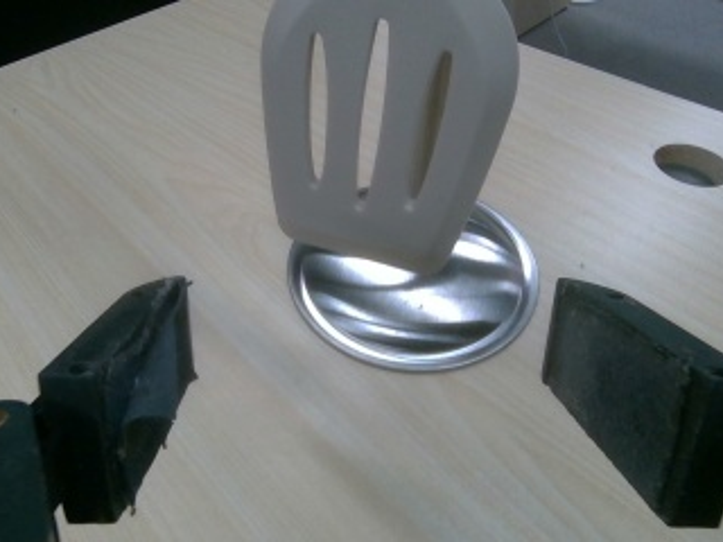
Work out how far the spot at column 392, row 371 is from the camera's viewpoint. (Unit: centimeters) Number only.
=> 25.4
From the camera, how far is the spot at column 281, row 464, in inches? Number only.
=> 8.8
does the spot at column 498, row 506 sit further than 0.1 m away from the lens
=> yes
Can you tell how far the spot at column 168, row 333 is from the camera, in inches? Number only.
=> 3.3
